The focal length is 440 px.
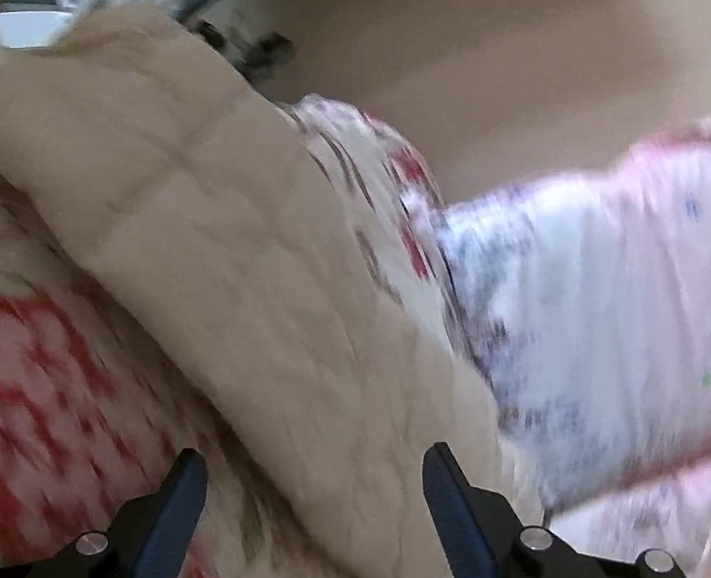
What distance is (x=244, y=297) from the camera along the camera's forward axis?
0.440ft

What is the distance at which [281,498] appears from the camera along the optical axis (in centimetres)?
14.6

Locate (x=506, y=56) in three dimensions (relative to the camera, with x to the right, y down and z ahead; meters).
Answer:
(0.201, -0.309, 0.500)

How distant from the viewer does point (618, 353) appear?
0.412 m

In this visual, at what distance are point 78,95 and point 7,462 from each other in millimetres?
97

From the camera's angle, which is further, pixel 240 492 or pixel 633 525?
pixel 633 525

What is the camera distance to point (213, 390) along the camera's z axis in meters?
0.117

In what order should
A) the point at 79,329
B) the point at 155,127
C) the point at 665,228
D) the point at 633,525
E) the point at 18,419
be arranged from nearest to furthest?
the point at 18,419 → the point at 79,329 → the point at 155,127 → the point at 665,228 → the point at 633,525

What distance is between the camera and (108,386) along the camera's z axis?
100 millimetres

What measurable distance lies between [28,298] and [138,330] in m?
0.036

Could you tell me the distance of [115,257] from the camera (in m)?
0.099

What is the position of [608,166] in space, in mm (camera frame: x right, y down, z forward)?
(322, -164, 482)

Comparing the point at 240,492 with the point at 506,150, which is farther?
the point at 506,150

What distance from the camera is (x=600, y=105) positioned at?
470 mm

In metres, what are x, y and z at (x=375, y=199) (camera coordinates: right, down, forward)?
(0.016, -0.069, 0.335)

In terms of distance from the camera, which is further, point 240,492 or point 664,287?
point 664,287

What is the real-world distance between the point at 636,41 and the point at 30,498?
0.688m

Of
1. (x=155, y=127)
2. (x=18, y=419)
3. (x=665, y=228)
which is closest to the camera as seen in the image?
(x=18, y=419)

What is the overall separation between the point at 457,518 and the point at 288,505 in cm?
8.4

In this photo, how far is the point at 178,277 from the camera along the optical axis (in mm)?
113

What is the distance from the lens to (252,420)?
126 mm

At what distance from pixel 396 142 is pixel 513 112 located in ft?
0.655

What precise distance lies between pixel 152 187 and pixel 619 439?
1.707 feet
